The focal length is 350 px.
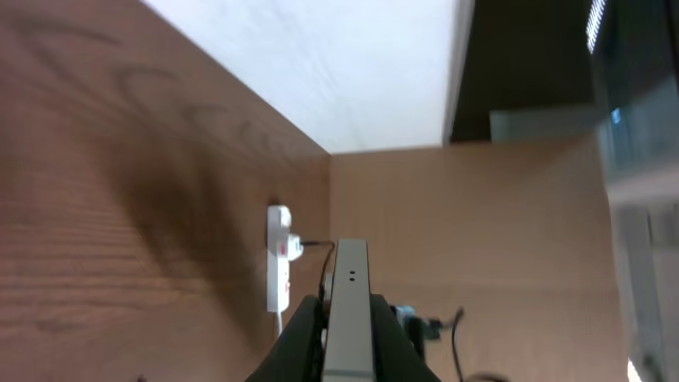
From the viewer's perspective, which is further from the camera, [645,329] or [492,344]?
[645,329]

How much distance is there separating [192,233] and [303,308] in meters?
0.43

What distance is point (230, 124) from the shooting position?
0.57 meters

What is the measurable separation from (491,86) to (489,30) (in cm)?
23.0

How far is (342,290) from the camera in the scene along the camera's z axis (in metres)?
0.08

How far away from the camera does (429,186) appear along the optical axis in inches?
40.62

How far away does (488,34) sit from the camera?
68.6 cm

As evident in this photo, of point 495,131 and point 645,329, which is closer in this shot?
point 495,131

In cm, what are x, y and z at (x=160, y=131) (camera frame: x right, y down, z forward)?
(-22.1, -7.4, 41.8)

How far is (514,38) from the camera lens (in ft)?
2.29

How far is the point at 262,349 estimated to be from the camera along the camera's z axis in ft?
2.13

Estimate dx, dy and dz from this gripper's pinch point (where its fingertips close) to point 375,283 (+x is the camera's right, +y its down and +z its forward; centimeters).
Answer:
(9.9, 24.0, 92.7)

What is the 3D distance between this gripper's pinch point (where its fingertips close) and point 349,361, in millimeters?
31

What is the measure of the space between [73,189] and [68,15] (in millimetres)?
160

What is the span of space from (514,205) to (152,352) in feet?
2.97

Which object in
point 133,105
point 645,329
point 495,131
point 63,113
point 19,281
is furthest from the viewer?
point 645,329

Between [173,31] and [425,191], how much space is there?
0.78m

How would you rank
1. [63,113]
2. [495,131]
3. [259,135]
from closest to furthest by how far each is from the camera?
[63,113] → [259,135] → [495,131]

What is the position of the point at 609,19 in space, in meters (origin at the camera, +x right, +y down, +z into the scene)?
(2.123, -1.363, 2.704)

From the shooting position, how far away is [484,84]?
0.87 meters

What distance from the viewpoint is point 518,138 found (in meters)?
0.98

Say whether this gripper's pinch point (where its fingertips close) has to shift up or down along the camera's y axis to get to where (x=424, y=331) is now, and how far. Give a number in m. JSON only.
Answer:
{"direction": "down", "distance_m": 0.102}

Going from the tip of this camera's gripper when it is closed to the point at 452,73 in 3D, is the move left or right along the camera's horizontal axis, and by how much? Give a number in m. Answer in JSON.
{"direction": "right", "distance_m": 0.198}

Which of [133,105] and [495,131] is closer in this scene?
[133,105]

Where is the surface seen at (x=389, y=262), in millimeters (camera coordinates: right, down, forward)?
(142, 211, 1022)

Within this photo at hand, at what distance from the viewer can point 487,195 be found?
978 mm

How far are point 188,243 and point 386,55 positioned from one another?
1.309ft
